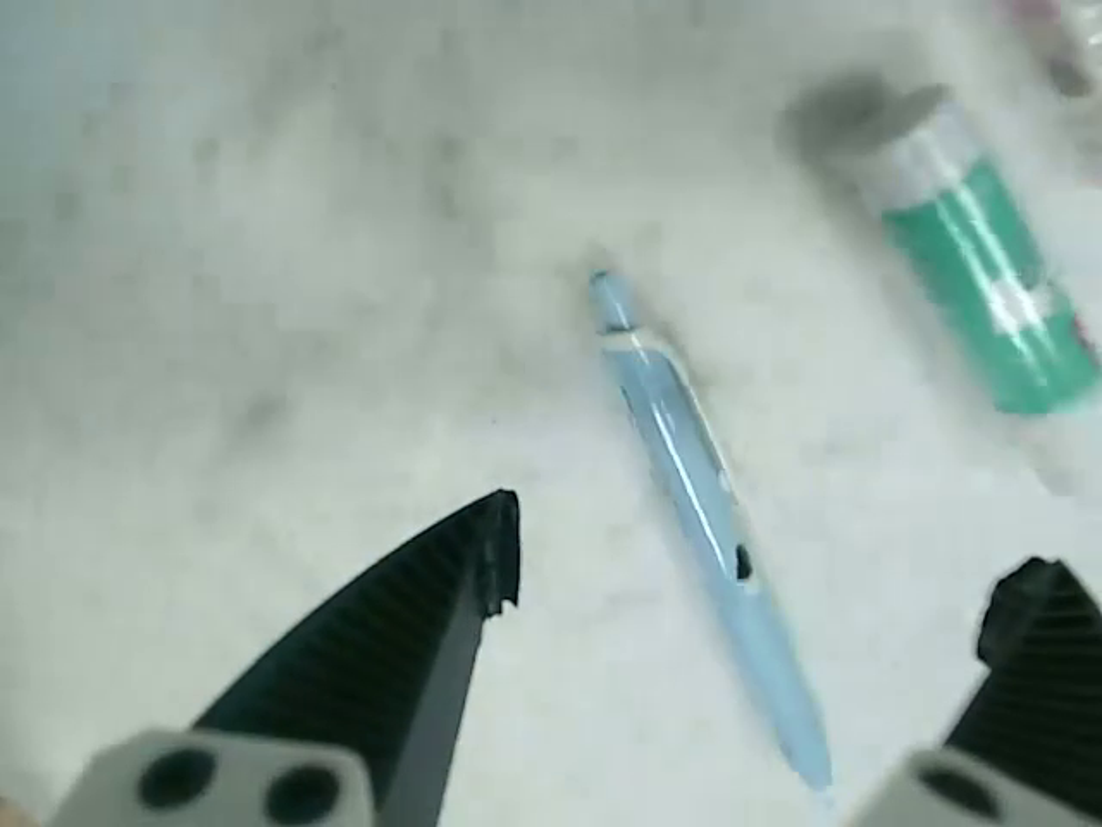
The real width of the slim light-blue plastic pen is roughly 1.3 cm.
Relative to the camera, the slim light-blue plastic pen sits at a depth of 17.1 cm.
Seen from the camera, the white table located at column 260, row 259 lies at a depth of 15.5 cm.
